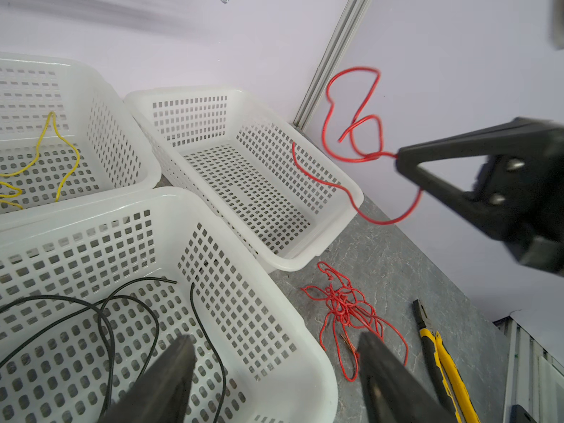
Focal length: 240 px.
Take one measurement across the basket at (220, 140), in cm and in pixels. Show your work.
Actual span ≈ 35.2 cm
Edges: (161, 89), (329, 244)
Apparent span = √((329 − 161)² + (244 − 89)²) = 229 px
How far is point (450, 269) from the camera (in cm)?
61.2
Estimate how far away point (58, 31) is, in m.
0.33
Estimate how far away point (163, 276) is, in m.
0.31
